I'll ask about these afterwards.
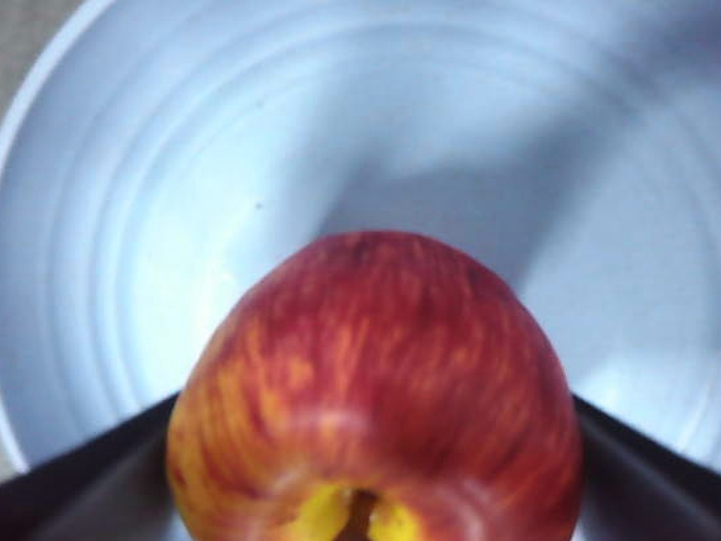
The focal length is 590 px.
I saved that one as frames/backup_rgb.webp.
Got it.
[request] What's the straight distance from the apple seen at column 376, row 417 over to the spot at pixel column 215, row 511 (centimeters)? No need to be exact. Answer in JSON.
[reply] {"value_cm": 3}
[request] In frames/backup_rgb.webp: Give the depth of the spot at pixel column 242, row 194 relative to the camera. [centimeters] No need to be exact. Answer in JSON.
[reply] {"value_cm": 14}
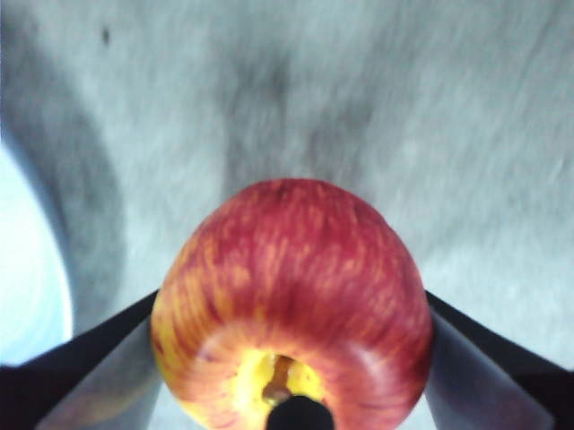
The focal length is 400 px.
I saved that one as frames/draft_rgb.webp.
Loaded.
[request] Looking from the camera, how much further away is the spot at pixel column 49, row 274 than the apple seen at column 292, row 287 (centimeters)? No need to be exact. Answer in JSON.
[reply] {"value_cm": 9}
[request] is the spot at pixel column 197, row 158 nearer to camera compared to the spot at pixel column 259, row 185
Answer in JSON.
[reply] {"value": false}
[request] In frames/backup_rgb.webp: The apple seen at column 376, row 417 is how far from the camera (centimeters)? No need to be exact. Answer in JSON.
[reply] {"value_cm": 8}
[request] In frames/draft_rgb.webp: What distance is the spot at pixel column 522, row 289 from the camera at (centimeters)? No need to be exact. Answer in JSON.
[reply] {"value_cm": 15}
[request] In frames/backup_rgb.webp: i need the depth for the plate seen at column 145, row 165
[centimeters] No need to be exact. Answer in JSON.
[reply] {"value_cm": 14}
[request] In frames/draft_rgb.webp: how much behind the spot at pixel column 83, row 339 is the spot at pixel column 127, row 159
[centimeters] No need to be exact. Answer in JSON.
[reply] {"value_cm": 6}
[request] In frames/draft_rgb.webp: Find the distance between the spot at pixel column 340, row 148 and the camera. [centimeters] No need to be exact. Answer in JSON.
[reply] {"value_cm": 14}
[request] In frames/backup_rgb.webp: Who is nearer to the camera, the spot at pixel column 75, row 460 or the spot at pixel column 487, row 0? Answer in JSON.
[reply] {"value": "spot at pixel column 75, row 460"}
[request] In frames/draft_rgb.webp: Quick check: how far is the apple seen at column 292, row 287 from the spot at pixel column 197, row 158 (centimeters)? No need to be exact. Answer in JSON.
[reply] {"value_cm": 8}
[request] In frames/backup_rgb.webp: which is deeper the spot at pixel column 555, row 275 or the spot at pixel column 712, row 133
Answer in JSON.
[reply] {"value": "spot at pixel column 555, row 275"}
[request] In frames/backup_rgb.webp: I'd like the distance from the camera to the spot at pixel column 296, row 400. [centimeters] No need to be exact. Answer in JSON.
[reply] {"value_cm": 8}
